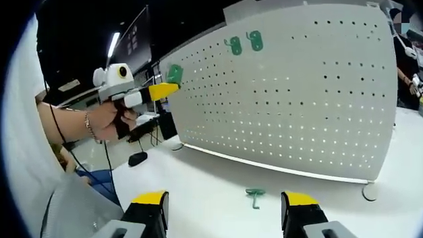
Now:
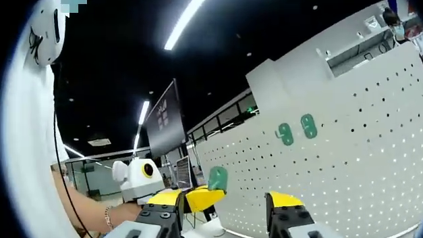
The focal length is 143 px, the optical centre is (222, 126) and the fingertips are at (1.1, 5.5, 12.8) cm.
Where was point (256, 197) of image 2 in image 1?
[208, 105]
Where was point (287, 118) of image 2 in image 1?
[238, 33]
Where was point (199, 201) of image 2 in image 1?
[157, 90]
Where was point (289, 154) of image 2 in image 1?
[237, 63]
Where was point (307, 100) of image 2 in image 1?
[257, 20]
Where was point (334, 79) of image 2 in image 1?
[285, 8]
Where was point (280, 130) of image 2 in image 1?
[232, 42]
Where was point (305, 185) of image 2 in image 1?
[250, 93]
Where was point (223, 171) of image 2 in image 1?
[179, 69]
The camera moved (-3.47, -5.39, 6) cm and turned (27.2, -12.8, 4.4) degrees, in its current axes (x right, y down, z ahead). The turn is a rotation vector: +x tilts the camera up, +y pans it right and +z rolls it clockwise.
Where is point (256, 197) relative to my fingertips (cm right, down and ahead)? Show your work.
Match in image 1: (208, 105)
Lens distortion: too large to triangulate
Depth by eye ≈ 33.8 cm
Right of the camera ≈ 9.2 cm
Down from the camera ≈ 18.9 cm
From the fingertips = (right, down, depth) - fingertips = (9.2, 18.9, 33.8) - (1.1, 5.5, 12.8) = (8.1, 13.4, 21.0) cm
Between the fingers? no
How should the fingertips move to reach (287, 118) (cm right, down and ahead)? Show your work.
Match in image 1: (238, 33)
Lens distortion: too large to triangulate
Depth by eye ≈ 25.9 cm
Right of the camera ≈ 12.7 cm
Down from the camera ≈ -1.5 cm
From the fingertips = (right, down, depth) - fingertips = (12.7, -1.5, 25.9) - (1.1, 5.5, 12.8) = (11.6, -7.0, 13.1) cm
Between the fingers? no
